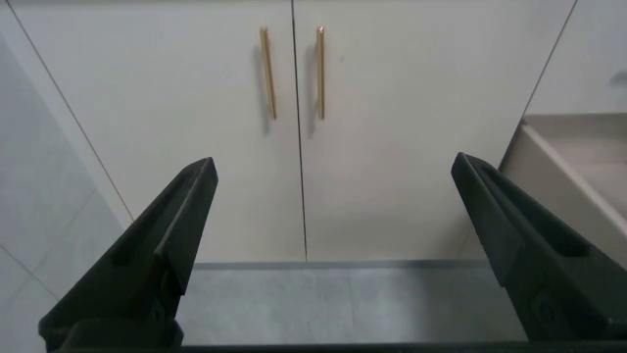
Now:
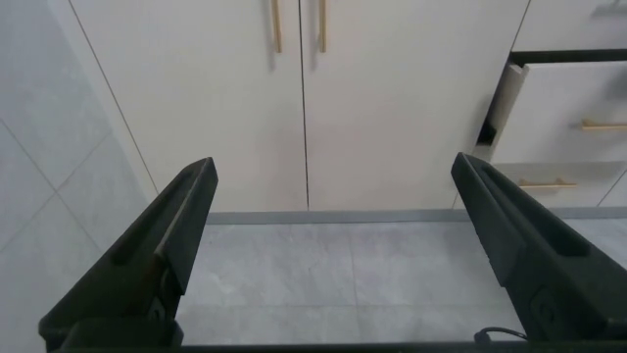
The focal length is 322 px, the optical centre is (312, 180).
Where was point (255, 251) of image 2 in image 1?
[251, 301]
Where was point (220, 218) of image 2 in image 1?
[214, 265]
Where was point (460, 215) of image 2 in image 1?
[466, 262]
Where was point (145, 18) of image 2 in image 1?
[128, 84]
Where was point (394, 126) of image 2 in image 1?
[397, 184]
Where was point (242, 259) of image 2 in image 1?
[237, 311]
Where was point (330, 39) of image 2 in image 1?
[329, 104]
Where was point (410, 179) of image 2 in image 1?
[414, 233]
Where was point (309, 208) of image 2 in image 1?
[307, 258]
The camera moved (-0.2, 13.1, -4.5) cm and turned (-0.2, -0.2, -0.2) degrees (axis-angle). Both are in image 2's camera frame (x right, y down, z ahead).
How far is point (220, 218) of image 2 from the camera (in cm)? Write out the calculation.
In image 1: (214, 265)
Lens distortion: small
Without the rotation = (214, 265) rotated by (0.2, 0.2, 0.2) degrees = (215, 263)
Disparity in y = 263 − 218 = 45 px
Pixels from centre = 263 − 180 = 83 px
Depth = (focal length × move down − pixels from centre × move ahead) / disparity = (322 × 13.1 − 83 × (-4.5)) / 45 = (4218.2 − (-373.5)) / 45 = 4591.7 / 45 = 102.0 cm
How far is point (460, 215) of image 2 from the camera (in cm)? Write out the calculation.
In image 1: (466, 262)
Lens distortion: small
Without the rotation = (466, 262) rotated by (0.2, 0.2, 0.2) degrees = (467, 261)
Disparity in y = 261 − 215 = 46 px
Pixels from centre = 261 − 180 = 81 px
Depth = (focal length × move down − pixels from centre × move ahead) / disparity = (322 × 13.1 − 81 × (-4.5)) / 46 = (4218.2 − (-364.5)) / 46 = 4582.7 / 46 = 99.6 cm
